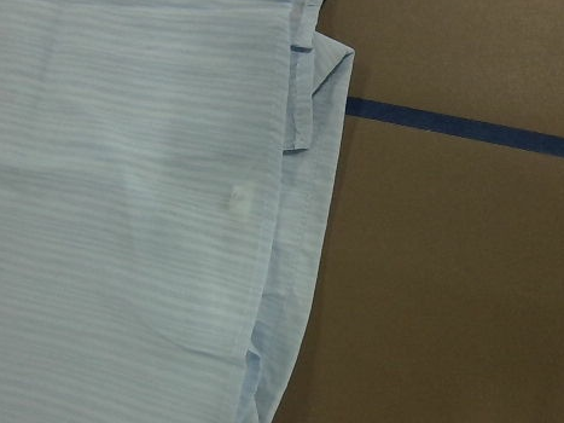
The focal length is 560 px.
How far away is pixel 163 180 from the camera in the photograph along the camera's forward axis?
305 mm

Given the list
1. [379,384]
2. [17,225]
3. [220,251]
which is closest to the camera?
[379,384]

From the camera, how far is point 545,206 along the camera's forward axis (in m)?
0.27

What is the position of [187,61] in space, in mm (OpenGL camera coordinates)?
(-51, 82, -308)

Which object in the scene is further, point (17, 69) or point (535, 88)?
point (17, 69)

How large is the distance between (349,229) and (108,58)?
16.5cm

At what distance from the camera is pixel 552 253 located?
26.9 centimetres

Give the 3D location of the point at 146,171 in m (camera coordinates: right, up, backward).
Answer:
(-0.073, 0.022, -0.306)

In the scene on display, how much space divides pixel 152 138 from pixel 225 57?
5.9 centimetres

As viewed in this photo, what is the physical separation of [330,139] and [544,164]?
4.27 inches

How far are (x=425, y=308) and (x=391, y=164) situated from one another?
2.95 inches

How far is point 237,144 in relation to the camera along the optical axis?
0.978 ft

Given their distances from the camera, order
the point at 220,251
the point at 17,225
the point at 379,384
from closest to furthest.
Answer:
the point at 379,384, the point at 220,251, the point at 17,225

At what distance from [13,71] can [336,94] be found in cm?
18.6

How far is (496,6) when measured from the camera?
286 millimetres

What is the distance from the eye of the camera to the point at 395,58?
0.29 metres

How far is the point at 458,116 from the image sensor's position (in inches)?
11.15

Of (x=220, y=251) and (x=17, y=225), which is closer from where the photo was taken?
(x=220, y=251)

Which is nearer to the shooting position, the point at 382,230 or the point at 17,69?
the point at 382,230

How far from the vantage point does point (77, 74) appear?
319 mm

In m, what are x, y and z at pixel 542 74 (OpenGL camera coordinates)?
(0.133, 0.070, -0.279)

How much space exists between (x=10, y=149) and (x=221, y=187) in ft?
0.41

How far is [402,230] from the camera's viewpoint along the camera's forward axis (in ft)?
0.93
